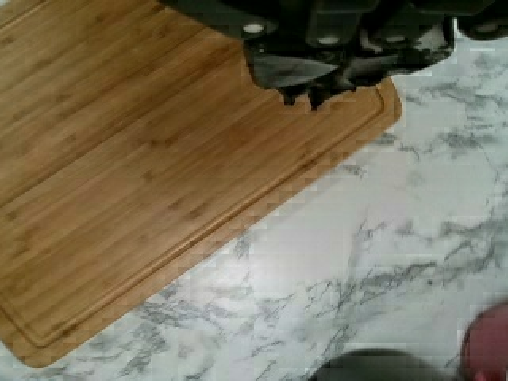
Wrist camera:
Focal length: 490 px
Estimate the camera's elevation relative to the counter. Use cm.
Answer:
44.0 cm
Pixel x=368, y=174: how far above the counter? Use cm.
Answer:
0.0 cm
